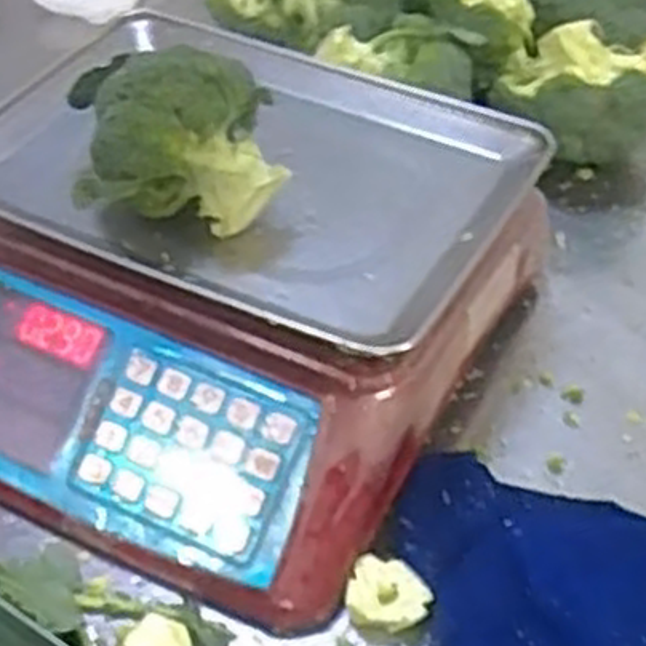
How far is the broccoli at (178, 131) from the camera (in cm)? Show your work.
Opposite edges: (86, 177), (287, 175)
Actual span ≈ 11.5 cm
Span in pixels = √((287 - 86)² + (177 - 175)²) = 201 px
Focal length ≈ 1170 px
Depth = focal length · actual span / span in pixels = 1170 · 11.5 / 201 = 66.9 cm
